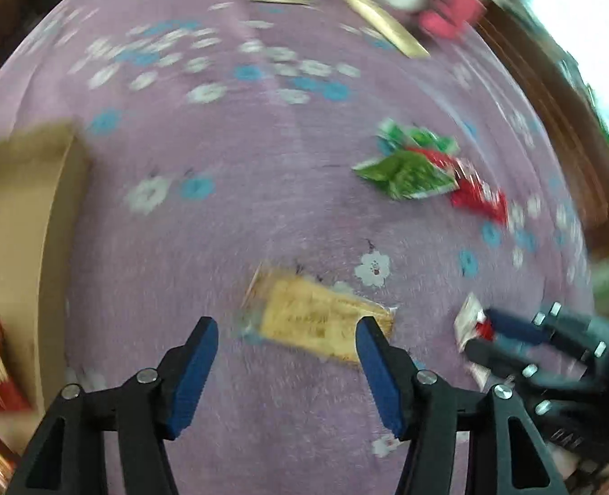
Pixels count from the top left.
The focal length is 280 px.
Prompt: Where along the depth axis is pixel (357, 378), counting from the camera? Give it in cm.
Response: 14.6 cm

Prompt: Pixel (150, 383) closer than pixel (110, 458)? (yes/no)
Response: yes

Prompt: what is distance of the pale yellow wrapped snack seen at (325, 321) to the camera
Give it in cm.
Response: 15.2 cm

